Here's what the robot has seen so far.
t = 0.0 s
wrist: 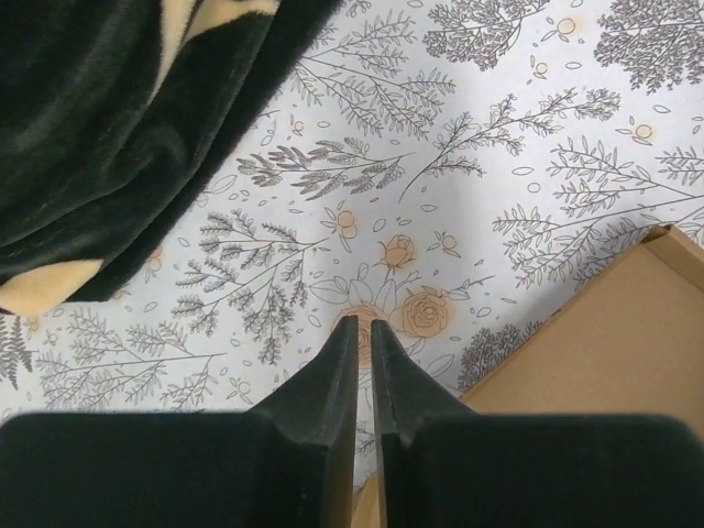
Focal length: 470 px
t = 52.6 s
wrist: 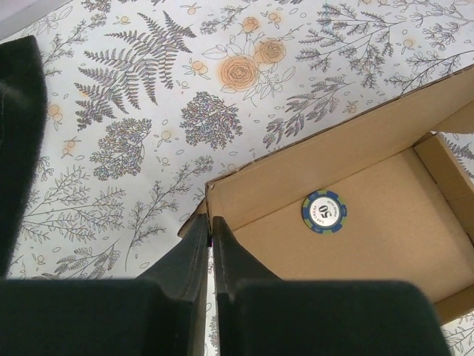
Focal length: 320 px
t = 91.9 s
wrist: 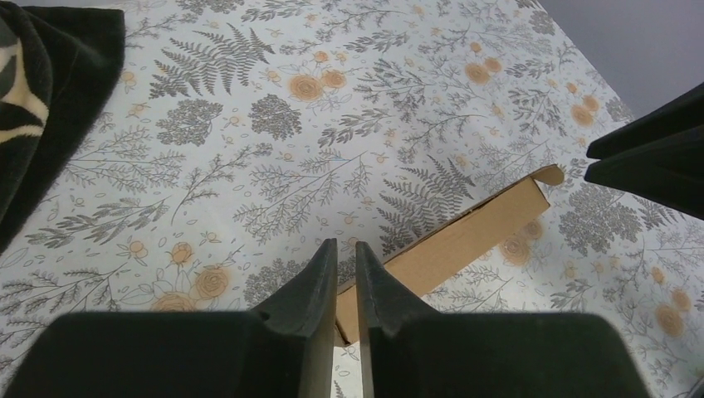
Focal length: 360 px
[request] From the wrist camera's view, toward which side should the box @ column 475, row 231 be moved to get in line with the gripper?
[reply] Left.
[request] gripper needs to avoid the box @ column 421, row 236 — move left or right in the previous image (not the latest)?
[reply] Left.
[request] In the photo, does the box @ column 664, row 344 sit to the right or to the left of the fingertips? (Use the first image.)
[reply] Right.
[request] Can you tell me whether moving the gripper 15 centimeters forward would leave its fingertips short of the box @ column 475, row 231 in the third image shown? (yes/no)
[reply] No.
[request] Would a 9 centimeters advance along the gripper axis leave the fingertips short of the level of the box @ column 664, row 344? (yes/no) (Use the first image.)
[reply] No.
